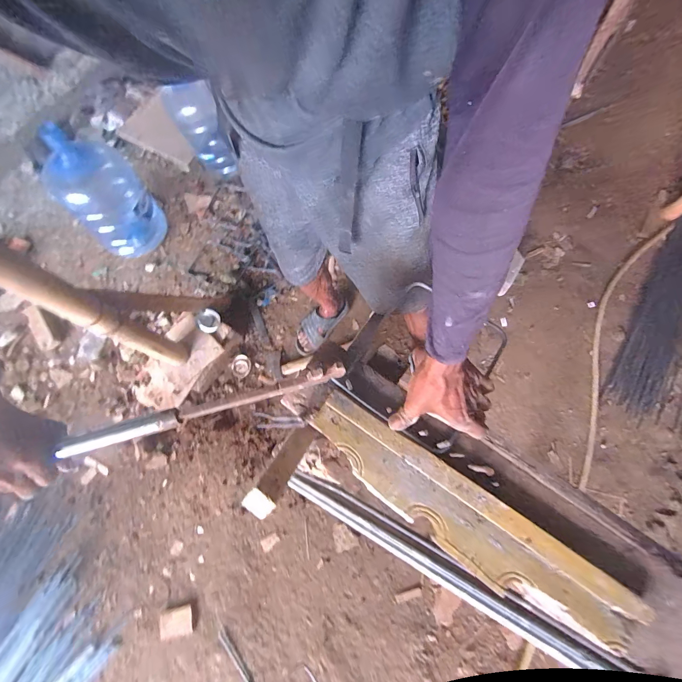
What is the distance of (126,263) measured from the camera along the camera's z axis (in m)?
1.502

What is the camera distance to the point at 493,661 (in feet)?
3.285

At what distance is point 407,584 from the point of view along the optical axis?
1.050 m

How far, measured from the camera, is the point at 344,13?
213 millimetres

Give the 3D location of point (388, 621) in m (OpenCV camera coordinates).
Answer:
(0.145, 0.853, 1.020)

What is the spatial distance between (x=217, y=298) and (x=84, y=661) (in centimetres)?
124.2

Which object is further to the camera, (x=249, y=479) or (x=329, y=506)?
(x=249, y=479)

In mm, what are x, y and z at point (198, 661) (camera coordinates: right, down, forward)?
(-419, 942, 985)

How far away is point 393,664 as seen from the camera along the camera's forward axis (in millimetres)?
987

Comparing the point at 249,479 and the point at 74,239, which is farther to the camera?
the point at 74,239

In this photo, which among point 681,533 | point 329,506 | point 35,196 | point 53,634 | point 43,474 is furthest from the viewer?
point 35,196

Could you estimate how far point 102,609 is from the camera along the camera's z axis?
41.20 inches

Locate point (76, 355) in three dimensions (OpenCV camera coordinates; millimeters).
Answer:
(-1054, 58, 1339)

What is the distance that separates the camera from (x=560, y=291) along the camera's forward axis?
1455mm

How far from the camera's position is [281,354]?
4.332ft

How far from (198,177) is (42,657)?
6.228 feet

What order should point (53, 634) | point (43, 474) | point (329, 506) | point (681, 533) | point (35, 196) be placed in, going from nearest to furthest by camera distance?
point (43, 474)
point (329, 506)
point (53, 634)
point (681, 533)
point (35, 196)

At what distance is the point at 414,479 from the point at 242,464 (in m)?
0.889

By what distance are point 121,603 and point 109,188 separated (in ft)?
4.721

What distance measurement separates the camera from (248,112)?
1.370 ft

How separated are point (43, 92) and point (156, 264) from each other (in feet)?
3.460

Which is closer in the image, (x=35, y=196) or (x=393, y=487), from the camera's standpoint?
(x=393, y=487)

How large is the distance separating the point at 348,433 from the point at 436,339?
0.172 m
